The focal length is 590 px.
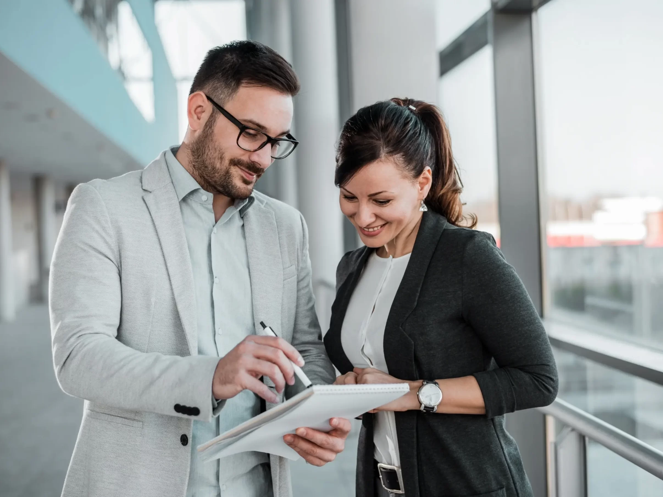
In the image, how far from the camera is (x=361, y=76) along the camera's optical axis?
349 centimetres

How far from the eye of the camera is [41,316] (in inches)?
514

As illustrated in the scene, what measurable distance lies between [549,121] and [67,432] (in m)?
4.43

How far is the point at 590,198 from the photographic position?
8.11 ft

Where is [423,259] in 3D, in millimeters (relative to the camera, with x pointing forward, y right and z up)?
(1491, 232, -27)

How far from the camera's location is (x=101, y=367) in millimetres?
1199

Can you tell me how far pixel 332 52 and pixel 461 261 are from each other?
17.9 feet

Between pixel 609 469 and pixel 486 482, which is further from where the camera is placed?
pixel 609 469

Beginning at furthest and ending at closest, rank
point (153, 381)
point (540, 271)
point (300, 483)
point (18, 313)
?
point (18, 313), point (300, 483), point (540, 271), point (153, 381)

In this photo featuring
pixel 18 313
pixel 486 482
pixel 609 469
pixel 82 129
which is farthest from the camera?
pixel 18 313

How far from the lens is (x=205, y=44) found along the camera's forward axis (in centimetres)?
2086

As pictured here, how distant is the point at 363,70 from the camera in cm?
350

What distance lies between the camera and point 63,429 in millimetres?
5000

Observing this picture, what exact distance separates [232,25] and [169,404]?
19.5 m

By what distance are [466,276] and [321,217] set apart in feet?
16.4

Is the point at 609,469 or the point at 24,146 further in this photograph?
the point at 24,146

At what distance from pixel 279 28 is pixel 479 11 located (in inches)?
286

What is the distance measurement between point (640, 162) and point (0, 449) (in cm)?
476

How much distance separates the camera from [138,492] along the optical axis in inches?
52.8

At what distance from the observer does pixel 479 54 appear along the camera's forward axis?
353 cm

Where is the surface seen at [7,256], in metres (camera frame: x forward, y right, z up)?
(12.48, -6.90, -0.17)

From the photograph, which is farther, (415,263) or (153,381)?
(415,263)

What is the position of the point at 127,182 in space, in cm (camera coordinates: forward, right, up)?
(149, -52, 17)
